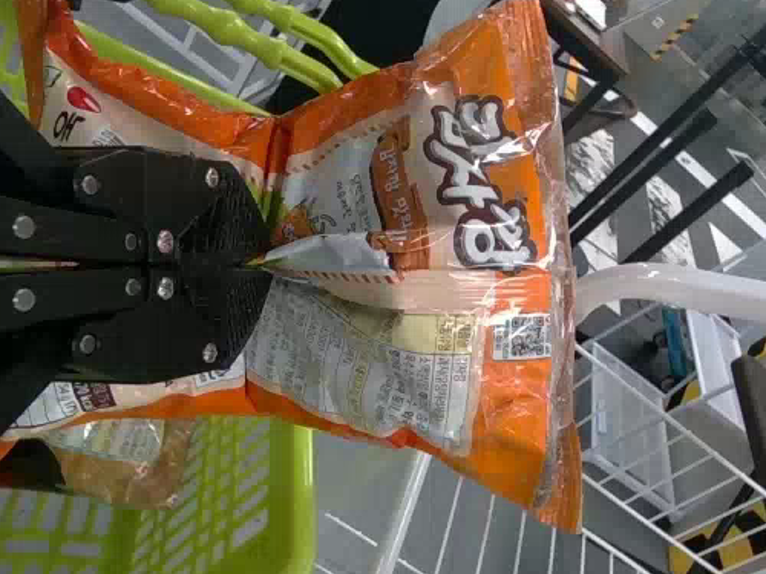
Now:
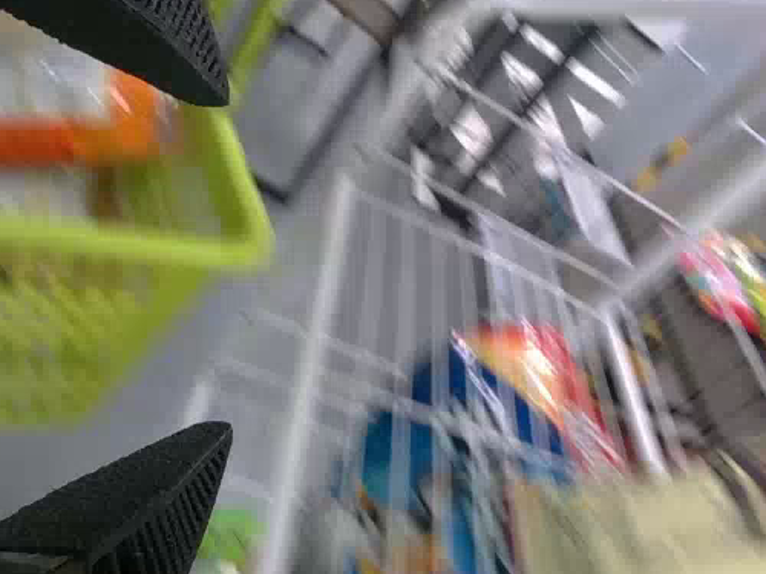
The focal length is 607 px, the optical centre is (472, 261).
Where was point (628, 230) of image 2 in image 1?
[755, 415]
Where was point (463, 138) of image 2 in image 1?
[591, 253]
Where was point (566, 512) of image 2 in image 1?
out of view
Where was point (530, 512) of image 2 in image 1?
out of view
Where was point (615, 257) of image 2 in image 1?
[734, 425]
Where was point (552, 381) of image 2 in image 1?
out of view
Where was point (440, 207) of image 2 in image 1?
hidden
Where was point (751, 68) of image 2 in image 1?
out of view
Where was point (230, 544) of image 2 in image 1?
out of view
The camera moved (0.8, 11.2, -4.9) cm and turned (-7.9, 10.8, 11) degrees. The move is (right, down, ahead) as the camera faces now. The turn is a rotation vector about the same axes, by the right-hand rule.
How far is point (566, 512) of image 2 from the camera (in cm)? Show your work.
Match in image 1: out of view, so can't triangulate
Estimated depth ~ 27.8 cm
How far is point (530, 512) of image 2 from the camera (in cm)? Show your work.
Match in image 1: out of view, so can't triangulate
Estimated depth ~ 29.8 cm
